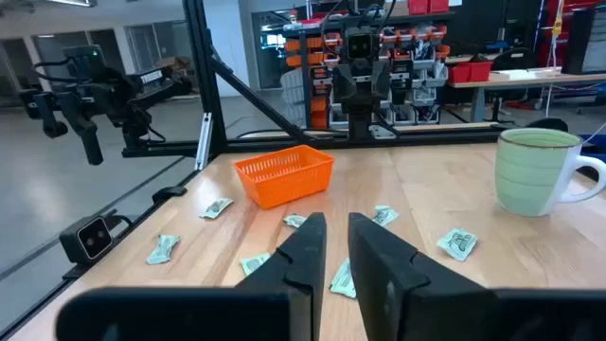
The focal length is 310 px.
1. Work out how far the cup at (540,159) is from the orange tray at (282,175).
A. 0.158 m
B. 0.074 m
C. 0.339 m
C
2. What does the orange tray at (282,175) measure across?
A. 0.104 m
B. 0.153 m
B
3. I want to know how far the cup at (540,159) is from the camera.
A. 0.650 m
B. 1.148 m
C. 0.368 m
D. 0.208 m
C
